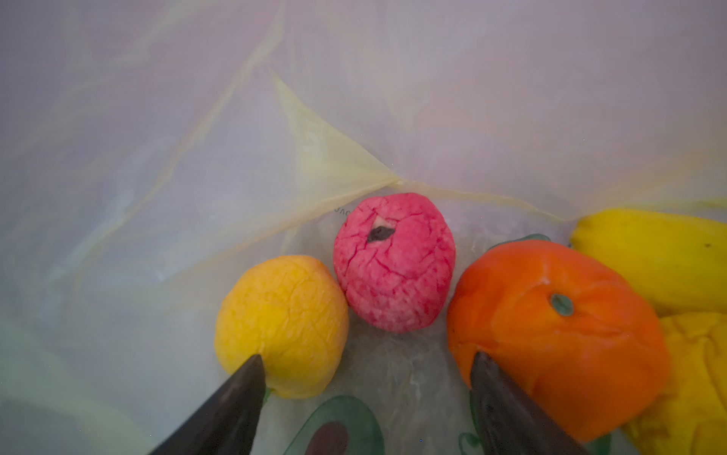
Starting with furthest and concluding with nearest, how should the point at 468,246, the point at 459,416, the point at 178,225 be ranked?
the point at 178,225, the point at 468,246, the point at 459,416

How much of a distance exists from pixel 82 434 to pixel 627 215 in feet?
1.058

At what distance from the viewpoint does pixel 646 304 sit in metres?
0.097

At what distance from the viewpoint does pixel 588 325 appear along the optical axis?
89mm

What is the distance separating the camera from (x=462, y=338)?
4.23 inches

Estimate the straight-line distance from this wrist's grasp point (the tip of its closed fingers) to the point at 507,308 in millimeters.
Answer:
59

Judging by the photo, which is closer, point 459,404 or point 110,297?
point 459,404

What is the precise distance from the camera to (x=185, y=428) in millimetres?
62

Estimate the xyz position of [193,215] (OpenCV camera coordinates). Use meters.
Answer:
(-0.148, -0.005, 0.220)

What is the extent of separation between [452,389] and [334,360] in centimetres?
6.9

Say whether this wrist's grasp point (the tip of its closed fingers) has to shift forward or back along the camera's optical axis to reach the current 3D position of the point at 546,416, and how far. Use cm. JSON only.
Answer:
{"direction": "back", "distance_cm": 3.0}

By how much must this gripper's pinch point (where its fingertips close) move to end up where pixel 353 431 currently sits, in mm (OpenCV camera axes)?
(-5, 51, 37)

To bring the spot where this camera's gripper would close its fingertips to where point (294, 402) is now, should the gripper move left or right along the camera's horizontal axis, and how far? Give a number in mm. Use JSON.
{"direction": "left", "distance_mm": 38}

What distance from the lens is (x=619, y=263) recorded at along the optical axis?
12.8 centimetres

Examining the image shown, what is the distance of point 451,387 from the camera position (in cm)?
13.8

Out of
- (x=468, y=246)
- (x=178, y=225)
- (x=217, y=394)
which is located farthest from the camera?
(x=178, y=225)

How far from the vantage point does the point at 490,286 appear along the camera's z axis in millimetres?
109

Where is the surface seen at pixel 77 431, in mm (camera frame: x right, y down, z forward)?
(-162, 111, 144)

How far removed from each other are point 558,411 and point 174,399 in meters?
0.190

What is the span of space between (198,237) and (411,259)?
18.0 cm

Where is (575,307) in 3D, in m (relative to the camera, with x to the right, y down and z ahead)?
(0.078, 0.030, 0.095)

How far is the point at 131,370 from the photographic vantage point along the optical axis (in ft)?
0.519

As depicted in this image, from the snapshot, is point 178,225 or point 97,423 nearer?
point 97,423

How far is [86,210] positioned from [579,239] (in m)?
0.395

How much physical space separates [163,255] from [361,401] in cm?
18.1

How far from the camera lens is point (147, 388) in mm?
152

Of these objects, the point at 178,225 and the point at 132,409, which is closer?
the point at 132,409
